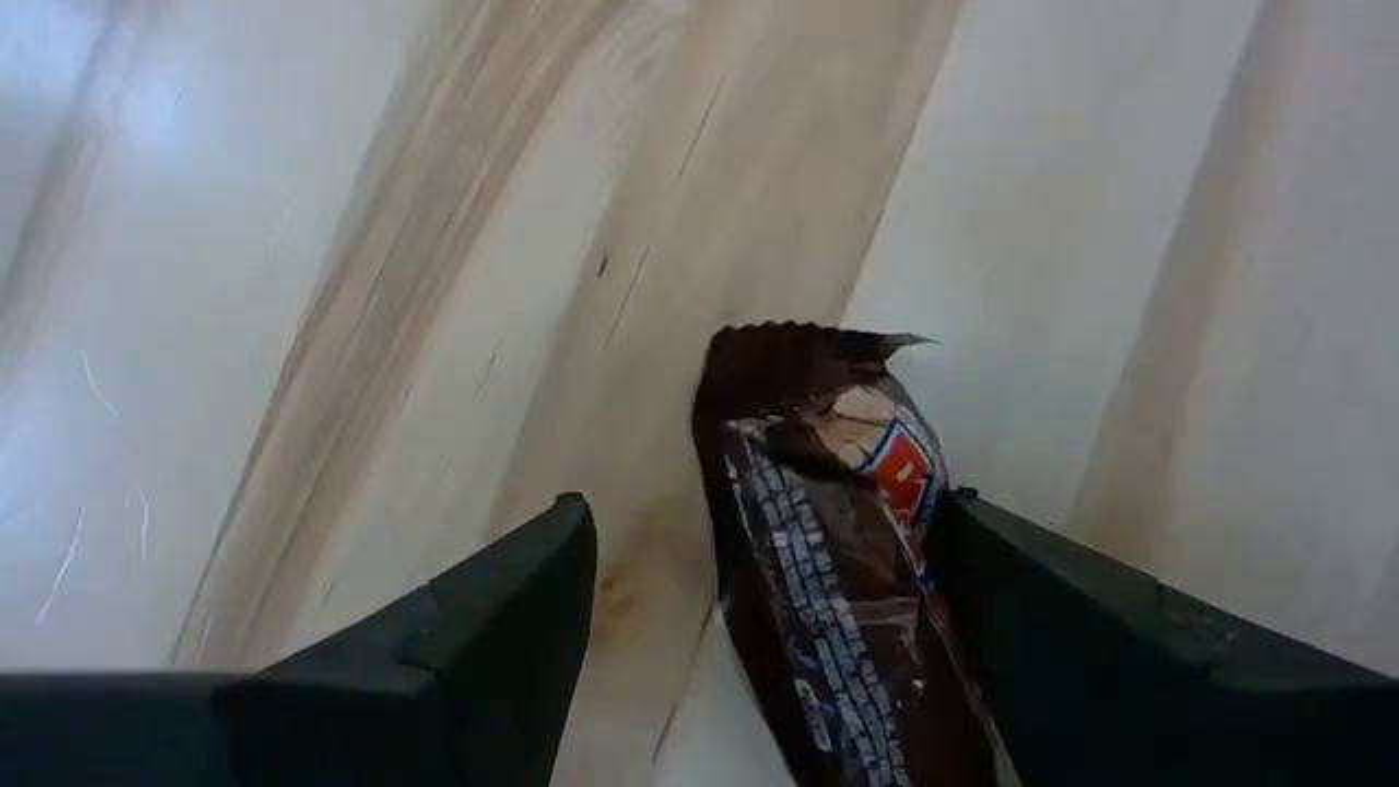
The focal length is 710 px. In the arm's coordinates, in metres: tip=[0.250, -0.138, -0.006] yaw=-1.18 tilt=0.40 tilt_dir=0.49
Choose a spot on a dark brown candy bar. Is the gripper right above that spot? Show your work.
Dark brown candy bar: pixel (842, 571)
Spot straight below the gripper: (771, 523)
Gap right in the picture ≈ 0.009 m
Gap up in the picture ≈ -0.006 m
Picture right, in the arm's axes = (cos(yaw), sin(yaw)) = (cos(-1.18), sin(-1.18)) = (0.381, -0.925)
Picture up, in the arm's axes = (-sin(yaw), cos(yaw)) = (0.925, 0.381)
Move = gap right × picture right + gap up × picture up = 0.009 × (0.381, -0.925) + (-0.006) × (0.925, 0.381) = (-0.002, -0.011) m
Target = tip + move = (0.250, -0.138) + (-0.002, -0.011) = (0.248, -0.149) m
Length of the move = √((-0.002)² + (-0.011)²) = 0.011 m
Lined up (within 0.02 m)? 0.011 < 0.02, so yes
